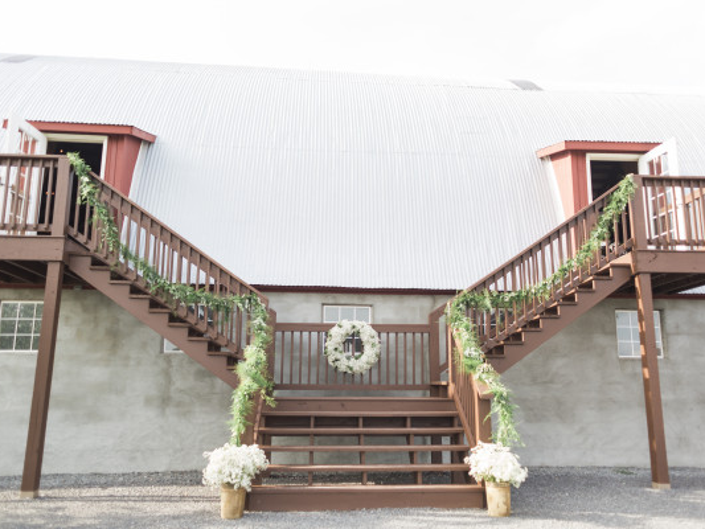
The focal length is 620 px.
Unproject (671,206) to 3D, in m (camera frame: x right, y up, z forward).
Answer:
(5.98, 1.08, 11.41)

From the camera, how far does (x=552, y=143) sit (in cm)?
1392

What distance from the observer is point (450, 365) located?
9.73 metres

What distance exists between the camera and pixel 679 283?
1072cm

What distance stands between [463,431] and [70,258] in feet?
21.0

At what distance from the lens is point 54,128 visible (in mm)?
11740

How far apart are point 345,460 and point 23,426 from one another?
5.62 metres

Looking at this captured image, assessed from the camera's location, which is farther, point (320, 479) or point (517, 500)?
point (320, 479)

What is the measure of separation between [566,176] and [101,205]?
887cm

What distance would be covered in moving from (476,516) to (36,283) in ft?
27.6

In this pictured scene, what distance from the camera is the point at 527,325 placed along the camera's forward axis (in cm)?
1009

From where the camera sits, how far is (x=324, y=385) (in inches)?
403

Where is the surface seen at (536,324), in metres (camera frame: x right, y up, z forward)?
(3.01, -0.99, 10.00)

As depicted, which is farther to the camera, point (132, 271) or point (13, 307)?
point (13, 307)

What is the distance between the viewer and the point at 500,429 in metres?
7.81

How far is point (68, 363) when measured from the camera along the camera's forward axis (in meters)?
11.0

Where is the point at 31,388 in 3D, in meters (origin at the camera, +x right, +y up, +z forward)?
(-5.60, -2.16, 10.86)

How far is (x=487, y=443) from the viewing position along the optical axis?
25.9ft

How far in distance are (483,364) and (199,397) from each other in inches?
208

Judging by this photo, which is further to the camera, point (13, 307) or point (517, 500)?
point (13, 307)

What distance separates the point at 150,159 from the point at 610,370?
10016mm
